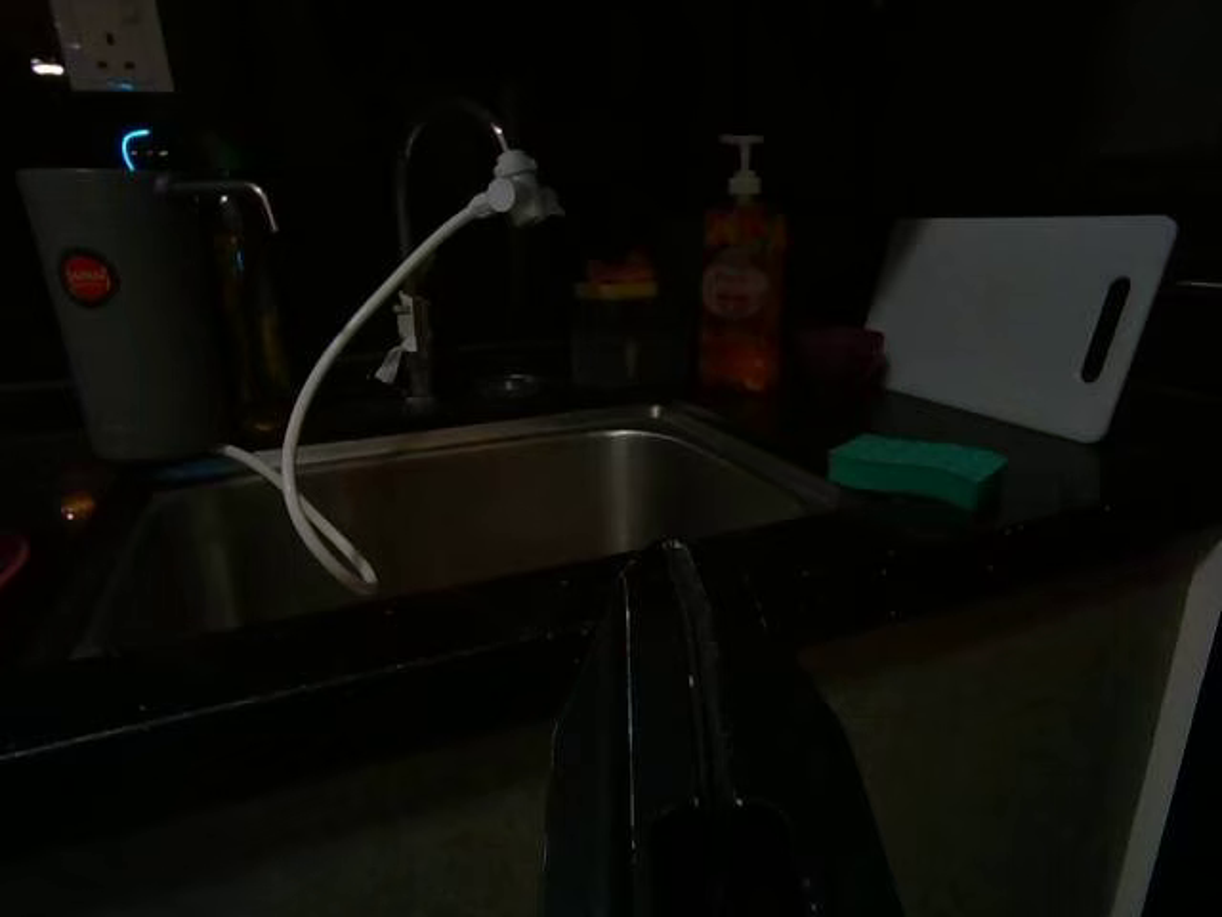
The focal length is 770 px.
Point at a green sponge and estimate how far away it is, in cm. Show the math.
Location: (948, 472)
Edges: (830, 452), (993, 482)
Size in the image = sqrt((993 - 830)^2 + (482 - 452)^2) = 166 px
True size: about 11.5 cm
Distance from the camera = focal length * true size / size in the image = 770 * 11.5 / 166 = 53.3 cm
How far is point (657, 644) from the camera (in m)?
0.081
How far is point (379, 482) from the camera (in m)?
0.775
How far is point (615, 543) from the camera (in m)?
0.867
